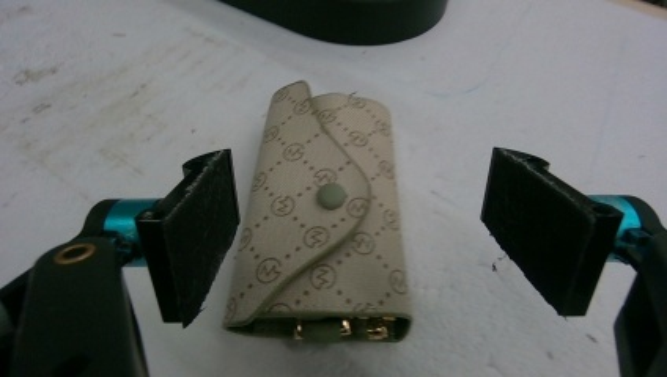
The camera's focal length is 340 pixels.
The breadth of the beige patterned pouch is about 2.2 inches.
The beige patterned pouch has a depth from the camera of 4.3 inches.
